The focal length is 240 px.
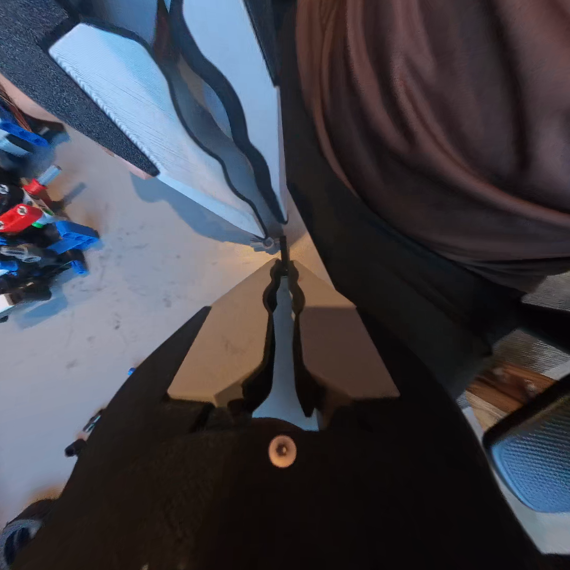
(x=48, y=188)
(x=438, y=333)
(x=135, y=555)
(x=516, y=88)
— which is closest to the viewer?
(x=135, y=555)

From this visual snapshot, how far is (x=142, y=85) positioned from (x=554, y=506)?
35.4 centimetres

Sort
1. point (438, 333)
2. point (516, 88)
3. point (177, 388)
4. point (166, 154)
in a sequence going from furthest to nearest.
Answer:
point (438, 333) → point (516, 88) → point (166, 154) → point (177, 388)

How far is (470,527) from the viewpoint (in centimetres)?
4.0

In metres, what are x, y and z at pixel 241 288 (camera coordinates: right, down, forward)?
(-0.019, 0.001, 0.106)

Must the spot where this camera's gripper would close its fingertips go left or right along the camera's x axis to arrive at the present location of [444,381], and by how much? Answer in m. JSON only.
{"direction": "right", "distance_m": 0.159}

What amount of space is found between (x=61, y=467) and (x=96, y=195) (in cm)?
18.7

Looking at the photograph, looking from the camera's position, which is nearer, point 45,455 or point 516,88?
point 516,88

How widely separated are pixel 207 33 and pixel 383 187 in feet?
0.53

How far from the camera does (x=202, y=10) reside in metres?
0.08

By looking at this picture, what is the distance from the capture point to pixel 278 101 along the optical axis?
0.351 feet

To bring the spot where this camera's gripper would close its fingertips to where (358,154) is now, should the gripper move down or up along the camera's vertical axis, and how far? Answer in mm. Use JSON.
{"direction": "up", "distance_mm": 95}

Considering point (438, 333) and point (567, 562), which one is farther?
point (438, 333)

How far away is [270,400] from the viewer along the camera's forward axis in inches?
6.31

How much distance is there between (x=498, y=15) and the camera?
0.11 meters

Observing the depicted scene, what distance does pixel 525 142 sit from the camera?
0.409 ft

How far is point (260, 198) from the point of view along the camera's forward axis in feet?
0.53

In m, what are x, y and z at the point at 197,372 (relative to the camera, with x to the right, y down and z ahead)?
(-0.026, 0.026, 0.070)

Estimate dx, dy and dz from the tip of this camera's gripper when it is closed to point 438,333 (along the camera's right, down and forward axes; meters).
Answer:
(0.150, 0.062, 0.080)

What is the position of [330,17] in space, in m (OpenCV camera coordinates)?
(0.041, -0.238, 0.213)

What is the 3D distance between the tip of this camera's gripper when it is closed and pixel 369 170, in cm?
12.0

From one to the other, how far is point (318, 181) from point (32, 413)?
0.950 feet

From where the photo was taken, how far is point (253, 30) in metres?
0.09

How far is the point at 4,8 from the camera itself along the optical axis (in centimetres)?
6.3

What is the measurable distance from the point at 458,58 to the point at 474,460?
0.600 ft

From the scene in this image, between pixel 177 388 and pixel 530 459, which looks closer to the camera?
pixel 177 388

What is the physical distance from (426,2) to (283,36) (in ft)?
0.54
